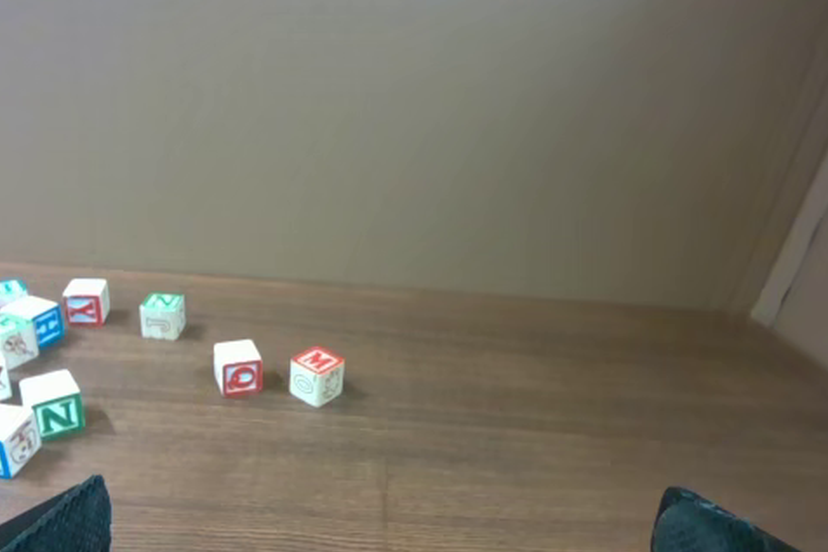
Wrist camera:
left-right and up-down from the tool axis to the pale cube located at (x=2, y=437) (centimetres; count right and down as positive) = [-21.8, 12.9]
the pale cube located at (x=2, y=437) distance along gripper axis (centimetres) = 18.5
